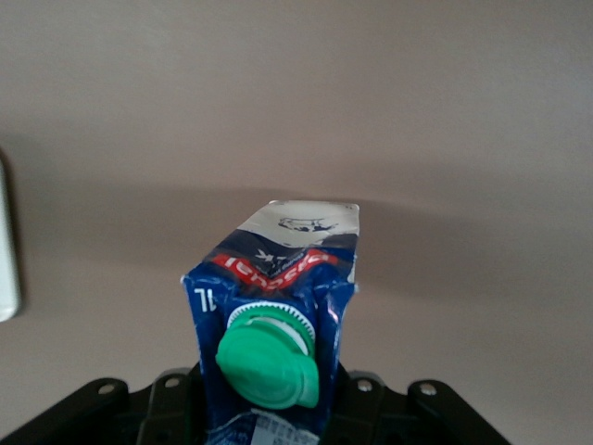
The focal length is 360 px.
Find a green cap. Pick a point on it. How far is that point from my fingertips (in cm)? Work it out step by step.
Where the fingertips would meet: at (275, 354), depth ≈ 16.4 cm
Green cap: at (266, 348), depth ≈ 10.2 cm
Forward = object depth - fingertip depth = 10.2 - 16.4 = -6.2 cm
Right of the fingertips ≈ 0.2 cm
Down from the fingertips ≈ -2.4 cm
Distance = √(forward² + right² + down²) = √((-6.2)² + 0.2² + (-2.4)²) = 6.7 cm
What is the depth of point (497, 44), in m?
0.319
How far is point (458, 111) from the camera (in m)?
0.339
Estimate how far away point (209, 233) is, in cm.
38.8
